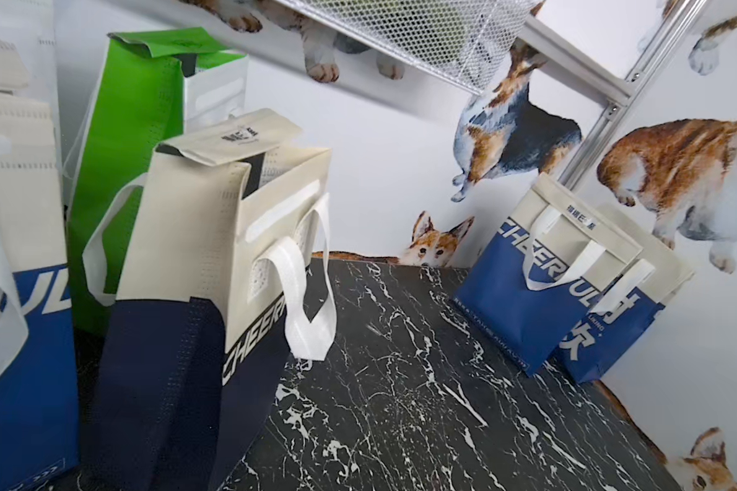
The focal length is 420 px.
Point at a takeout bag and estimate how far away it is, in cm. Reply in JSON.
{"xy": [210, 289], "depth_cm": 24.3}
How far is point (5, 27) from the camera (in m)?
0.262
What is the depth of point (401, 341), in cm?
62.0
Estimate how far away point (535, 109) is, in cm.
73.9
